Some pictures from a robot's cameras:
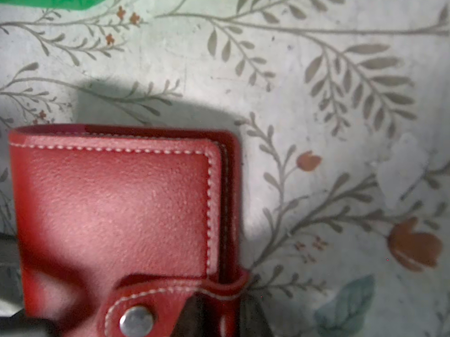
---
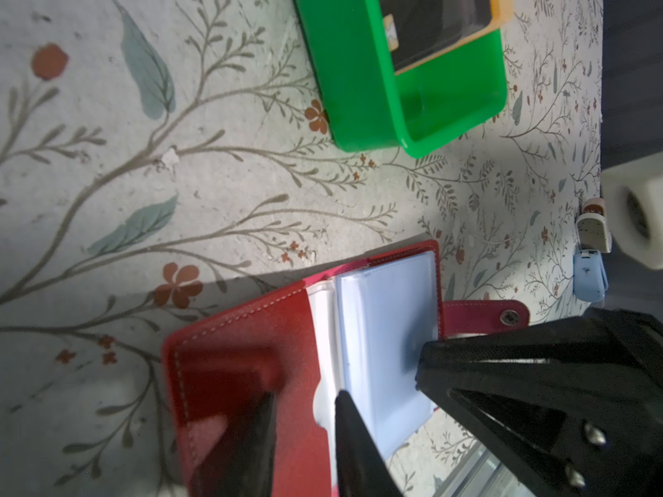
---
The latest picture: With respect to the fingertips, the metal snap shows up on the right side of the frame.
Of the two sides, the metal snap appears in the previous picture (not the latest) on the left.
